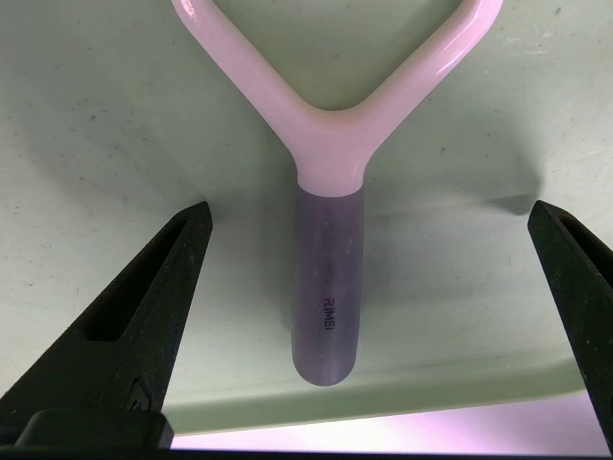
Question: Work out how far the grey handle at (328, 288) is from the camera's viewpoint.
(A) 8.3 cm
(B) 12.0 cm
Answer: (B)

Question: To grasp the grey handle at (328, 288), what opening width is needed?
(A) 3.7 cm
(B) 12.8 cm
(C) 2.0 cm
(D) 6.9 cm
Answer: (C)

